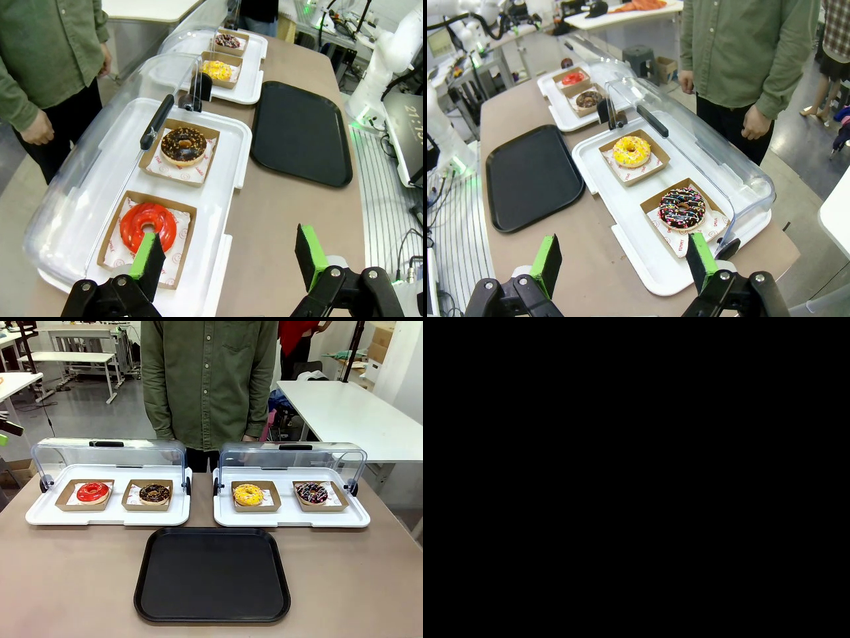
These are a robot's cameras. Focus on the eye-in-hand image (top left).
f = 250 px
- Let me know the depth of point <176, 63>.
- 42.9 centimeters
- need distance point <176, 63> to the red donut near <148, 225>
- 29.1 centimeters
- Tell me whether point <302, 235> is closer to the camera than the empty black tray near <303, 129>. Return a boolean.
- true
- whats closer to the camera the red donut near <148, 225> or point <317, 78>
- the red donut near <148, 225>
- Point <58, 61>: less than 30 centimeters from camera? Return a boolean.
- false
